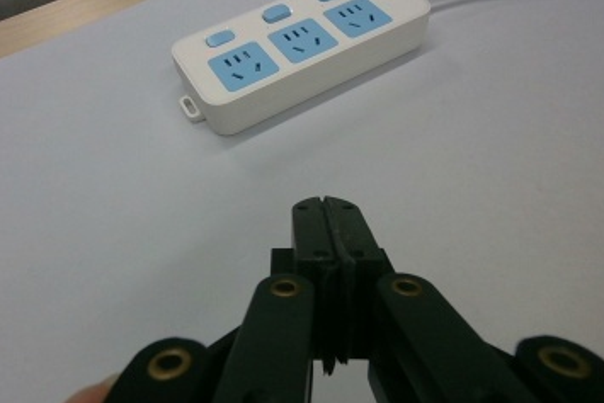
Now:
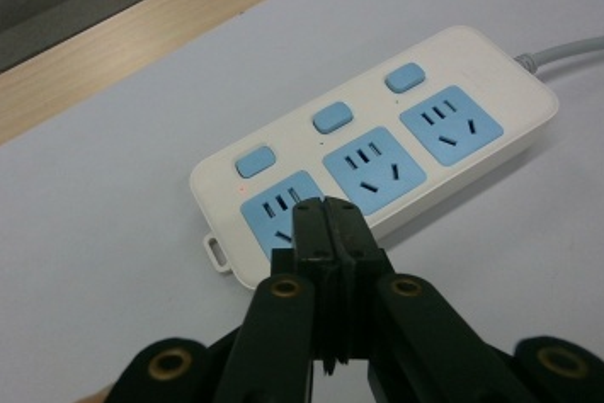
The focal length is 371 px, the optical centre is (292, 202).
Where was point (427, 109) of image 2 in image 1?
[343, 9]
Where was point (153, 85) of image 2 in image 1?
[145, 14]
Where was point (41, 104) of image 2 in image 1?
[49, 36]
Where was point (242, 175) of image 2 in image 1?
[210, 45]
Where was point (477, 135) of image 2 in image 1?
[374, 22]
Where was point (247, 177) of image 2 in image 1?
[213, 46]
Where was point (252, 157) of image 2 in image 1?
[218, 35]
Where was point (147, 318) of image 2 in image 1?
[134, 152]
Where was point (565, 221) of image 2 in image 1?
[441, 90]
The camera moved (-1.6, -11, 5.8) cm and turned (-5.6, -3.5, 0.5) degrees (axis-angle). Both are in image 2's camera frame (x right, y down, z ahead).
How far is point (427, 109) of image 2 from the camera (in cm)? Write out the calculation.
In image 1: (343, 9)
Lens distortion: small
Corrected for the turn = (343, 9) rotated by (5.6, 3.5, -0.5) degrees = (368, -43)
Parallax in y = -43 - 109 = -152 px
Pixels from centre = -43 - 202 = -245 px
Depth = (focal length × move down - pixels from centre × move ahead) / parallax = (371 × (-11) - (-245) × 5.8) / (-152) = (-4081 - (-1421)) / (-152) = -2660 / (-152) = 17.5 cm
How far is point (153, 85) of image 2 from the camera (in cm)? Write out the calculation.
In image 1: (145, 14)
Lens distortion: small
Corrected for the turn = (145, 14) rotated by (5.6, 3.5, -0.5) degrees = (161, -28)
Parallax in y = -28 - 85 = -113 px
Pixels from centre = -28 - 202 = -230 px
Depth = (focal length × move down - pixels from centre × move ahead) / parallax = (371 × (-11) - (-230) × 5.8) / (-113) = (-4081 - (-1334)) / (-113) = -2747 / (-113) = 24.3 cm
